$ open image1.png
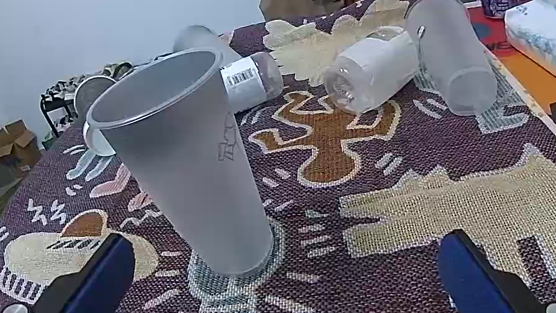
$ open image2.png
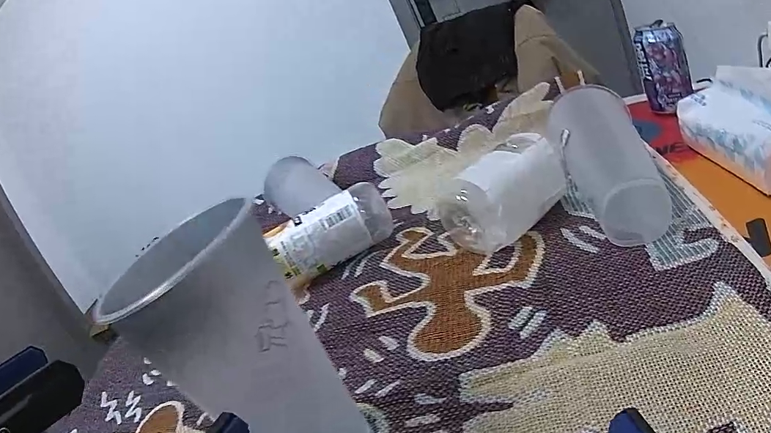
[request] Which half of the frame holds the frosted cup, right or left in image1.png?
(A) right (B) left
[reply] (B) left
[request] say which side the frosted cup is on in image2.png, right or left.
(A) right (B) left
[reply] (B) left
